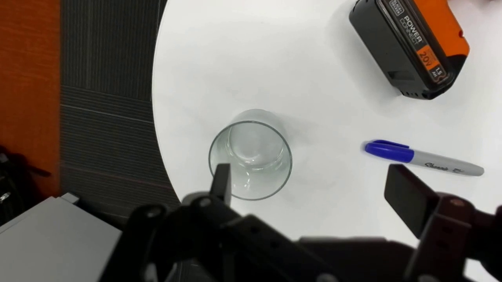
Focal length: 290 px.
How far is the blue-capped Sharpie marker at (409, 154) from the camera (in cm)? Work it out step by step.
Real size: about 14.0 cm
Opposite edges: (366, 144), (483, 173)
Size in the image = sqrt((483 - 366)^2 + (173 - 144)^2) = 121 px
Distance = focal length * real size / size in the image = 290 * 14.0 / 121 = 33.6 cm
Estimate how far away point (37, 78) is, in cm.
106.8
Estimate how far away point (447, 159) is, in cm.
33.7
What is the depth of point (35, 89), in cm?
108.0
